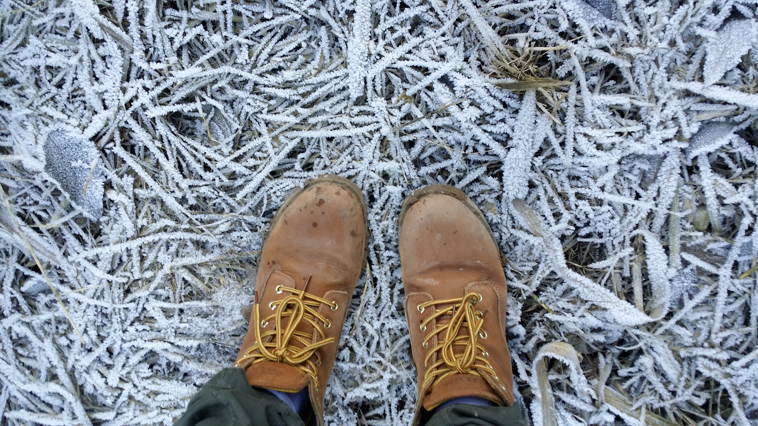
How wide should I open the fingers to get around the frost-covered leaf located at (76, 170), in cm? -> 5
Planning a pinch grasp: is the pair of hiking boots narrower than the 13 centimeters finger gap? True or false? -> False
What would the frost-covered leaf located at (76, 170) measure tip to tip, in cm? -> 10
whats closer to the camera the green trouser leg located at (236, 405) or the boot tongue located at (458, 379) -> green trouser leg
